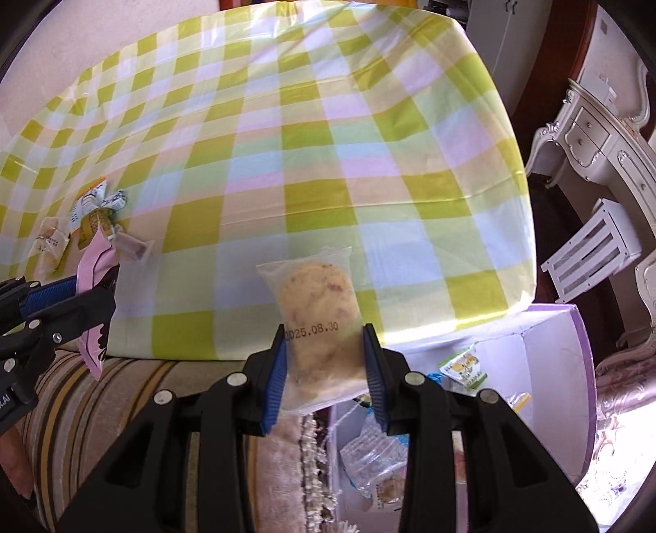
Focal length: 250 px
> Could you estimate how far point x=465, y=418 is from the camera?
6.1 cm
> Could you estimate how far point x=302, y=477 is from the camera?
10.9 cm
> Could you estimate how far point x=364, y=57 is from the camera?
28.6 cm
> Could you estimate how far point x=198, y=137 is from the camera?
26.4 cm
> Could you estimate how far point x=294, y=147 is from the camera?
24.6 cm
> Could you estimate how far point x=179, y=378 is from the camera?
13.3 cm
